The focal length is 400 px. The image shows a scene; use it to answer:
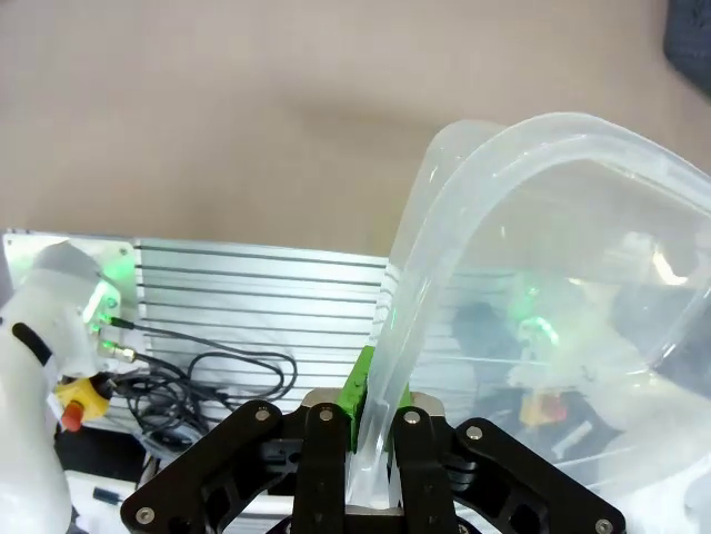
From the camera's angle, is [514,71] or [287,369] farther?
[287,369]

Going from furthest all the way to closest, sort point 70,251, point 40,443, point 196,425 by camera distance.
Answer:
point 196,425 → point 70,251 → point 40,443

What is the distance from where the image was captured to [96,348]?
0.486 m

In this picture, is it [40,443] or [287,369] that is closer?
[40,443]

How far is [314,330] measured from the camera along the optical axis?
0.618 m

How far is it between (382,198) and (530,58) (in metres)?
0.206

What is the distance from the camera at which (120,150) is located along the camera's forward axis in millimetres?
313

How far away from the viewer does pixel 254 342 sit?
0.608 m

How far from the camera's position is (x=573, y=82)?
1.130 feet

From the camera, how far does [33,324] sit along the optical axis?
356mm

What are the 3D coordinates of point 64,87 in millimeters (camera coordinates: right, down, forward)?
(-266, -170, 272)

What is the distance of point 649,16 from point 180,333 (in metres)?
0.777

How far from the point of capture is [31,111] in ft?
0.894

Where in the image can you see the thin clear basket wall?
(446, 210)

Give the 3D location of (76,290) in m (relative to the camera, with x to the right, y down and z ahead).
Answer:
(-0.368, 0.024, 0.442)

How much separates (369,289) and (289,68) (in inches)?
14.10

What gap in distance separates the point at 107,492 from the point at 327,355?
52.3 cm

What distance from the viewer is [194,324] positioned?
574mm
